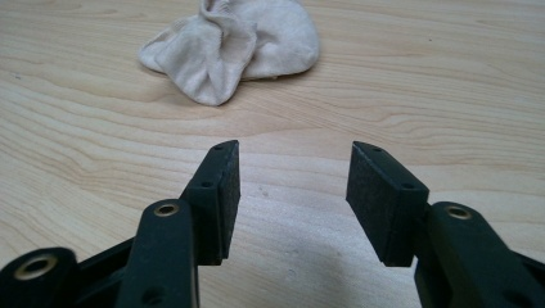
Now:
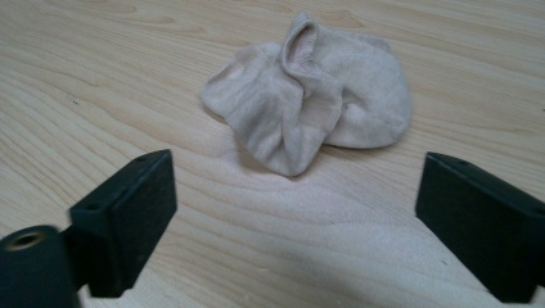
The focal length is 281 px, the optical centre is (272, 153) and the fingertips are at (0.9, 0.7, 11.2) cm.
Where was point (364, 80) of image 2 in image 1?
[275, 21]
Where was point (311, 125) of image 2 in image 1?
[233, 62]
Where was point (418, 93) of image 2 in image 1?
[329, 38]
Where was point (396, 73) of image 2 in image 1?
[303, 16]
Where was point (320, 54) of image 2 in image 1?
[239, 9]
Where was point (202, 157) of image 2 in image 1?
[139, 102]
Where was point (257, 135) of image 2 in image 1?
[185, 72]
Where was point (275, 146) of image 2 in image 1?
[202, 81]
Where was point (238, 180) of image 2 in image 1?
[171, 115]
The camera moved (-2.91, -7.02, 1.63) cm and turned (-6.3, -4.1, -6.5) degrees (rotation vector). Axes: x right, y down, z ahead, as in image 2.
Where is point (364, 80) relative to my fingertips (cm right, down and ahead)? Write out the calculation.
Match in image 1: (275, 21)
Lens distortion: small
Without the rotation = (275, 21) rotated by (6.3, 4.1, 6.5) degrees = (314, -17)
Shift in y = -17 - 80 = -97 px
Pixels from centre = -17 - 153 = -170 px
Depth = (focal length · move down - pixels from centre · move ahead) / shift = (281 · (-7.02) - (-170) · 1.63) / (-97) = (-1972.62 - (-277.1)) / (-97) = -1695.52 / (-97) = 17.5 cm
Right of the camera = (x - centre x) · depth / focal length = (364 - 272) · 17.5 / 281 = 5.7 cm
Down from the camera = (y - centre y) · depth / focal length = (80 - 153) · 17.5 / 281 = -4.5 cm
Offset = (right, down, depth) - fingertips = (5.7, -4.5, 17.5) - (0.9, 0.7, 11.2) = (4.8, -5.2, 6.3) cm
Between the fingers? no
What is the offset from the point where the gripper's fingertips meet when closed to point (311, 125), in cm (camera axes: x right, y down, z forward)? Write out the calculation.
Match in image 1: (233, 62)
Lens distortion: small
Without the rotation = (233, 62) rotated by (6.3, 4.1, 6.5) degrees = (265, 24)
Shift in y = 24 - 125 = -101 px
Pixels from centre = 24 - 153 = -129 px
Depth = (focal length · move down - pixels from centre · move ahead) / shift = (281 · (-7.02) - (-129) · 1.63) / (-101) = (-1972.62 - (-210.27)) / (-101) = -1762.35 / (-101) = 17.4 cm
Right of the camera = (x - centre x) · depth / focal length = (311 - 272) · 17.4 / 281 = 2.4 cm
Down from the camera = (y - centre y) · depth / focal length = (125 - 153) · 17.4 / 281 = -1.7 cm
Offset = (right, down, depth) - fingertips = (2.4, -1.7, 17.4) - (0.9, 0.7, 11.2) = (1.5, -2.4, 6.2) cm
Between the fingers? no
